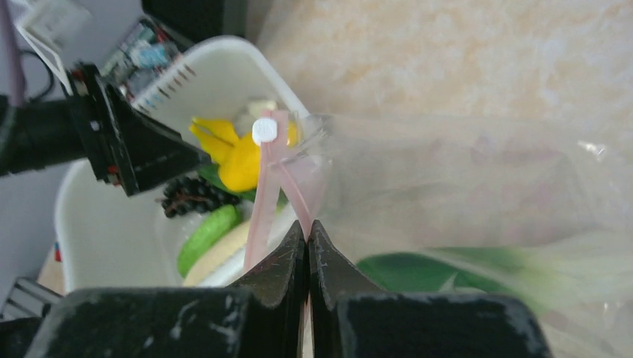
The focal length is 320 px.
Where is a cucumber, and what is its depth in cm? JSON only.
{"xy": [222, 220], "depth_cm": 44.1}
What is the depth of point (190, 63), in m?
0.421
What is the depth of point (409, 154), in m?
0.383
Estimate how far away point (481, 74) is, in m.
0.406
